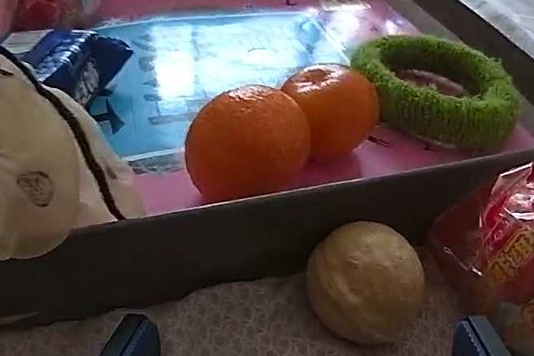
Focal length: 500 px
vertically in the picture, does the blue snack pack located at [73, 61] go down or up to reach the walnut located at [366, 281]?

down

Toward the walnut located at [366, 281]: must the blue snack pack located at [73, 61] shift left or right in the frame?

right

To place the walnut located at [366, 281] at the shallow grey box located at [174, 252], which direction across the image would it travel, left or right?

left

